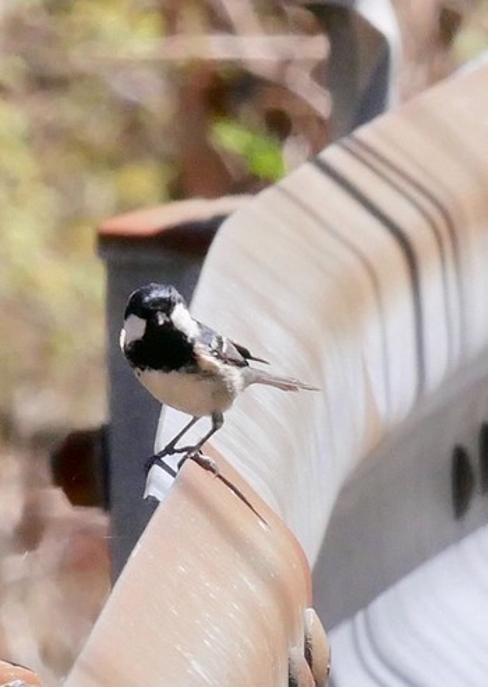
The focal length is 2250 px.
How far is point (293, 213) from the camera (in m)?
0.74
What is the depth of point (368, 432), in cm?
73.4
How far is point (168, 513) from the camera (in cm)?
62.7
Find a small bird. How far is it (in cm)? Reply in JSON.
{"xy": [187, 361], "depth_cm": 94.2}
